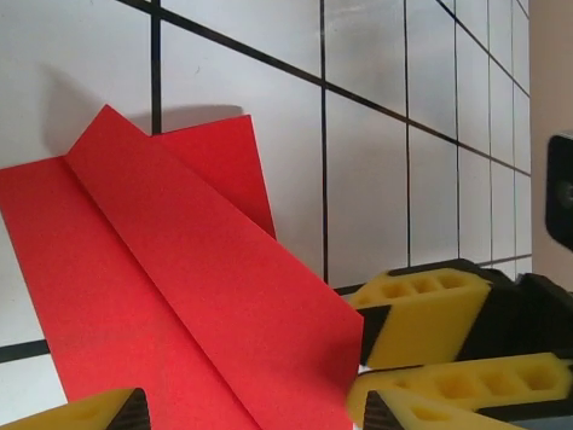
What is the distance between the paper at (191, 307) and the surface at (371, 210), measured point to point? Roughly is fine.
Roughly 15cm
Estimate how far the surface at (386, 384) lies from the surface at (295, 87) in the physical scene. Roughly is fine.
Roughly 13cm
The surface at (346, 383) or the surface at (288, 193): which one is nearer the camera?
The surface at (346, 383)
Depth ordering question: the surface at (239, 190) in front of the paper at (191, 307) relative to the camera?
No
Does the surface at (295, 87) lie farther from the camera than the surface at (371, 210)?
No
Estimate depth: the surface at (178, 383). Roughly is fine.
Roughly 15cm
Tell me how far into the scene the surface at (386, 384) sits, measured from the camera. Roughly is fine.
Roughly 14cm
